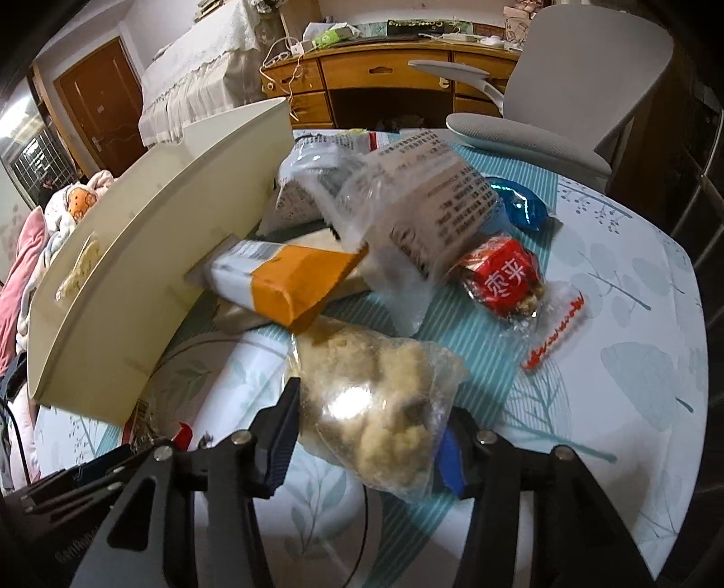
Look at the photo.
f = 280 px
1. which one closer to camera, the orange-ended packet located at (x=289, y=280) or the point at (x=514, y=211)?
the orange-ended packet located at (x=289, y=280)
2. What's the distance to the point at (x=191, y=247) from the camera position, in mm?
159 mm
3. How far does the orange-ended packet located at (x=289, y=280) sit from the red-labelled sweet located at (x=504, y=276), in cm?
10.9 cm
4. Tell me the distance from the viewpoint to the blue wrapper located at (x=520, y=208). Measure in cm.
16.8 cm
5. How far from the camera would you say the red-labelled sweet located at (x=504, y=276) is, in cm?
13.4 cm
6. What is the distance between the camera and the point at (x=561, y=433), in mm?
114 mm
